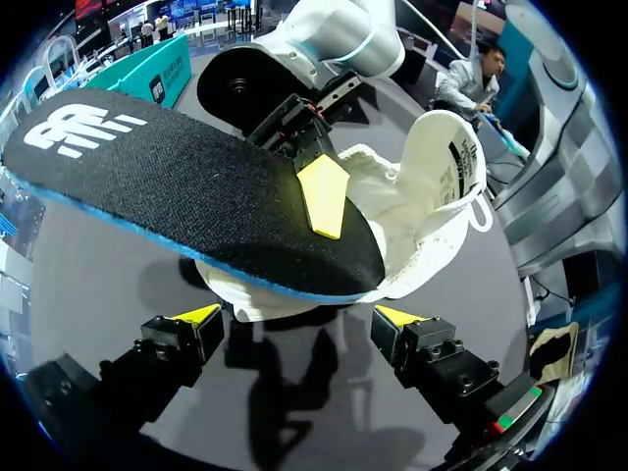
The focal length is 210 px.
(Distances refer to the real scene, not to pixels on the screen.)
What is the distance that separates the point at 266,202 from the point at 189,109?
1.259ft

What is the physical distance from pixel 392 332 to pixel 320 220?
64 mm

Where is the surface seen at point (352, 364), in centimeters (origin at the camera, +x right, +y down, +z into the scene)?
(4.3, 12.3, 16.7)

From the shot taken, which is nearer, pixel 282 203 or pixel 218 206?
pixel 218 206

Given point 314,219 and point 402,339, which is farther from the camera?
point 314,219

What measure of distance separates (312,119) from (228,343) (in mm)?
198

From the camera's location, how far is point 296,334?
175 millimetres

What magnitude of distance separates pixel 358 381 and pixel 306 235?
16.3cm

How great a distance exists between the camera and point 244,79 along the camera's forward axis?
0.116 meters

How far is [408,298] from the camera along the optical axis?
20.1 centimetres

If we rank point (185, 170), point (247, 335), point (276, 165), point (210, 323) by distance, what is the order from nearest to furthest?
point (185, 170)
point (210, 323)
point (276, 165)
point (247, 335)

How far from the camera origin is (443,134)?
0.305 ft

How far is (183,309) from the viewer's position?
168 mm

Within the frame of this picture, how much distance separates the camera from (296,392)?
0.492 ft

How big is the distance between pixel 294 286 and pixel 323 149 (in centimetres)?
7.4

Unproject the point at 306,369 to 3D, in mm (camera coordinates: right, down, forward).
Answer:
(-1, 123, 162)

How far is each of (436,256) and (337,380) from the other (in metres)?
0.152

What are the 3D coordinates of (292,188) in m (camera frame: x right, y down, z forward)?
(-0.007, -0.023, 0.103)

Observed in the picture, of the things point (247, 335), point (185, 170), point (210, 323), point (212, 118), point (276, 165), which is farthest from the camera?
point (212, 118)

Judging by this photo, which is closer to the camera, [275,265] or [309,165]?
[275,265]

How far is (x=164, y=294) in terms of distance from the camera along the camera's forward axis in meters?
0.171

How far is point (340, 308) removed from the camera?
19.1 centimetres

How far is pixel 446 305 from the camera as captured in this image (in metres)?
0.200
